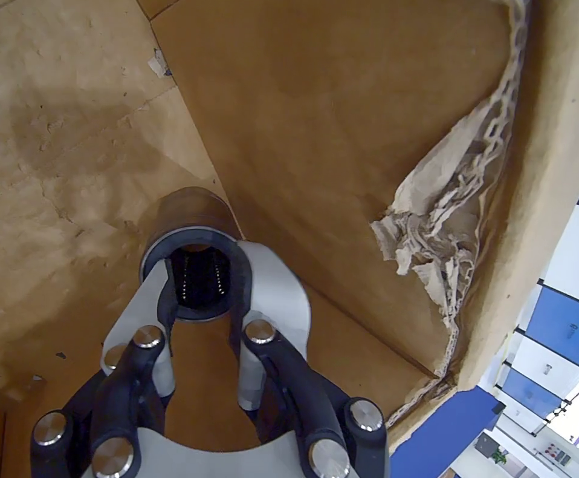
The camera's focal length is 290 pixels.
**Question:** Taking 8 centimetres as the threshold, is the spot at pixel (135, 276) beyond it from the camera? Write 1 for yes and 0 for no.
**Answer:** 1

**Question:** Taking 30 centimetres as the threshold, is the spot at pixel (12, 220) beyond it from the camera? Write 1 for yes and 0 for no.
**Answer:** 0

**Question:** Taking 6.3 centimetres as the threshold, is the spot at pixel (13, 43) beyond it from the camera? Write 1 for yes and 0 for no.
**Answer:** 1

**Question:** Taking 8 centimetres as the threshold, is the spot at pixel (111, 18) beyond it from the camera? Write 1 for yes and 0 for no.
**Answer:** 1

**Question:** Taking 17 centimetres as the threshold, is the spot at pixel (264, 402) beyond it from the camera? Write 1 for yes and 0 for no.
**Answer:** 0

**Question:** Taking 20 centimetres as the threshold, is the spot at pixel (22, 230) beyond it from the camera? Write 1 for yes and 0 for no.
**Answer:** 0

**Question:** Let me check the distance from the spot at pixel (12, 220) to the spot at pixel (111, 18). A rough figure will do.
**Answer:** roughly 11 centimetres

